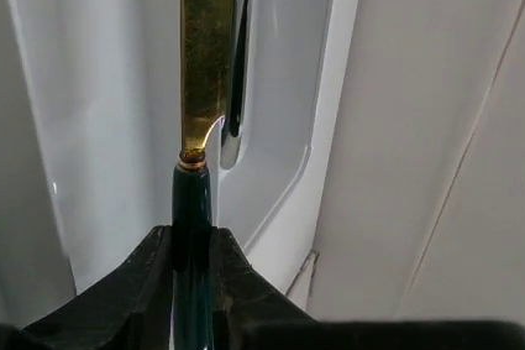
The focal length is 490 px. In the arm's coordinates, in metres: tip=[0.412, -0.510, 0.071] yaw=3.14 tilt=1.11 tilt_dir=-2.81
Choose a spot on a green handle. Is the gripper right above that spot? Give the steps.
Green handle: pixel (193, 330)
Spot straight below the gripper: (85, 200)
Offset right in the picture ≈ -0.013 m, ignoring height (the point only appears right of the landing spot because of the viewpoint)
Offset up in the picture ≈ -0.026 m
Picture right, in the arm's axes = (cos(yaw), sin(yaw)) = (cos(3.14), sin(3.14)) = (-1.000, 0.002)
Picture up, in the arm's axes = (-sin(yaw), cos(yaw)) = (-0.002, -1.000)
Move = offset right × picture right + offset up × picture up = -0.013 × (-1.000, 0.002) + (-0.026) × (-0.002, -1.000) = (0.013, 0.026) m
Goal = tip + move = (0.412, -0.510) + (0.013, 0.026) = (0.425, -0.484) m
Distance to move = √(0.013² + 0.026²) = 0.029 m
Lined up (within 0.02 m)? 0.029 ≥ 0.02, so no
